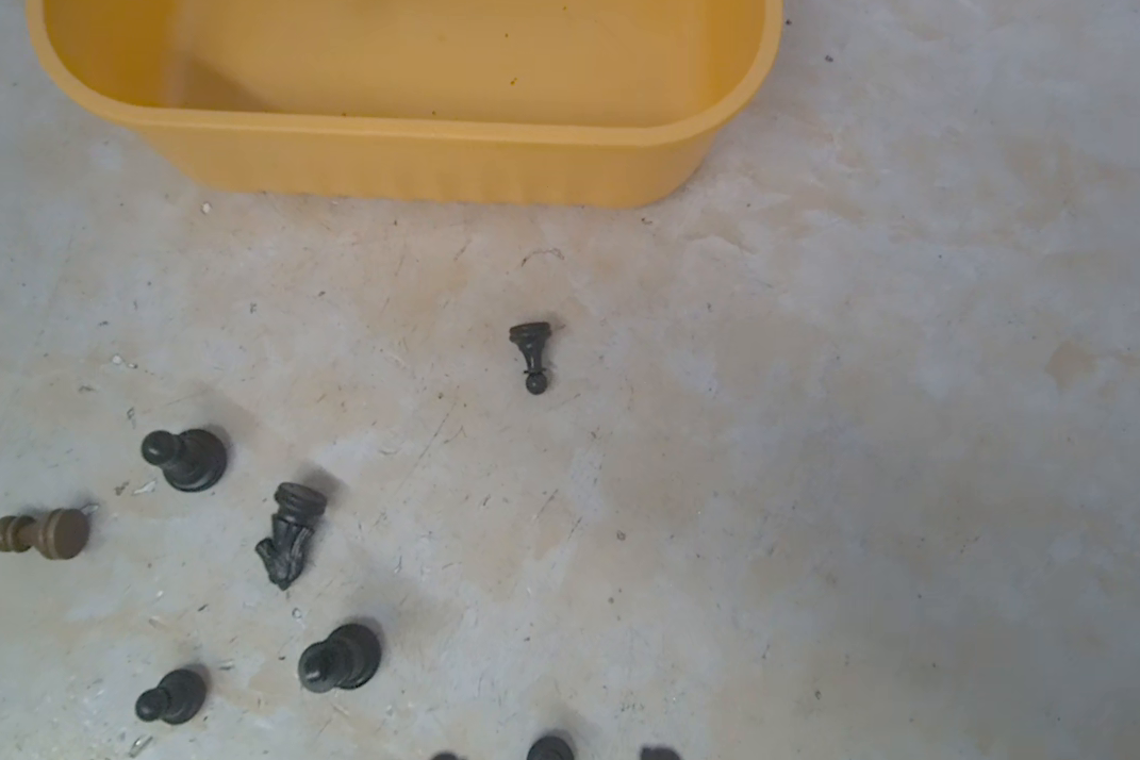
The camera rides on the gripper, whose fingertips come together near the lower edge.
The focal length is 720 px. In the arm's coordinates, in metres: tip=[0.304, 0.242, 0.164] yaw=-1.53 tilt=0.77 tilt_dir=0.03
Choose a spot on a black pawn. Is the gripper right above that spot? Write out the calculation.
Black pawn: at (548, 757)
Spot straight below the gripper: (557, 652)
Error right in the image ≈ -0.002 m
Error up in the image ≈ -0.029 m
Image right, in the arm's axes = (cos(yaw), sin(yaw)) = (cos(-1.53), sin(-1.53)) = (0.041, -0.999)
Image up, in the arm's axes = (-sin(yaw), cos(yaw)) = (0.999, 0.041)
Move = error right * image right + error up * image up = -0.002 * (0.041, -0.999) + (-0.029) * (0.999, 0.041) = (-0.029, 0.001) m
Goal = tip + move = (0.304, 0.242) + (-0.029, 0.001) = (0.275, 0.243) m
Length of the move = sqrt((-0.029)^2 + 0.001^2) = 0.029 m
Lined up (within 0.02 m)? 0.029 >= 0.02, so no
